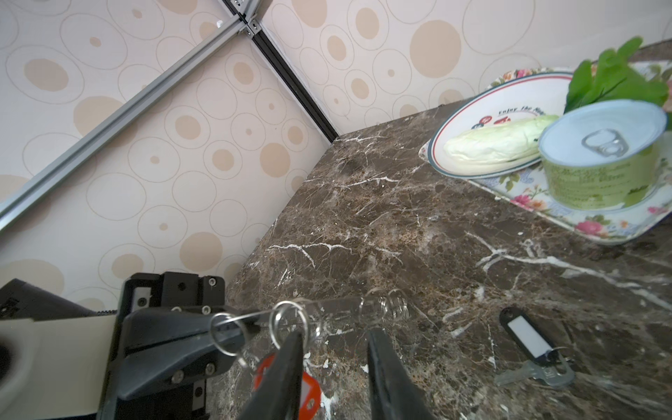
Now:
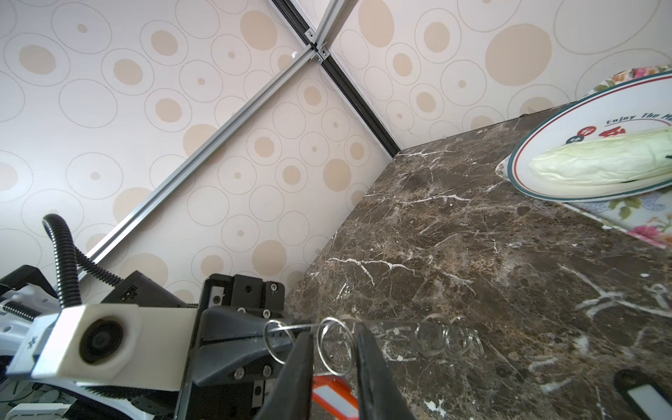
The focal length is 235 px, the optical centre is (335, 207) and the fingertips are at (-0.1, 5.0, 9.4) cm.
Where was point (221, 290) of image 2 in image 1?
[147, 291]
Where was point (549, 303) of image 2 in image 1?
[458, 264]
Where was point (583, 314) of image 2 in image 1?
[481, 269]
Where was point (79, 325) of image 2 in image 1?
out of view
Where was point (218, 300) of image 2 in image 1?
[144, 302]
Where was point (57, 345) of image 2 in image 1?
out of view
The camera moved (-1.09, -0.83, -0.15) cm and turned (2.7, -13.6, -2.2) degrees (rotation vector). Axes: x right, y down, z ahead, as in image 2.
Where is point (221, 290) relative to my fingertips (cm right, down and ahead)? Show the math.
In image 1: (147, 291)
Lens distortion: small
Without the rotation = (147, 291) rotated by (-2.7, 13.6, 2.2) degrees = (220, 285)
Disparity in y = 285 − 290 = -5 px, too small to triangulate
Estimated depth ≈ 20.1 cm
Right of the camera ≈ -9.8 cm
Down from the camera ≈ 6.6 cm
From the fingertips = (right, down, depth) − fingertips = (-9.8, 6.6, 20.1) − (-0.1, 5.0, 9.4) = (-9.7, 1.6, 10.7) cm
Between the fingers? no
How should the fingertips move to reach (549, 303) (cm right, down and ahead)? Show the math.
In image 1: (458, 264)
Lens distortion: small
Without the rotation = (458, 264) rotated by (-2.7, 13.6, 2.2) degrees = (540, 294)
Disparity in x = 540 − 549 = -9 px, too small to triangulate
Estimated depth ≈ 23.4 cm
Right of the camera ≈ 21.4 cm
Down from the camera ≈ 9.0 cm
From the fingertips = (right, down, depth) − fingertips = (21.4, 9.0, 23.4) − (-0.1, 5.0, 9.4) = (21.5, 4.0, 14.0) cm
Between the fingers? no
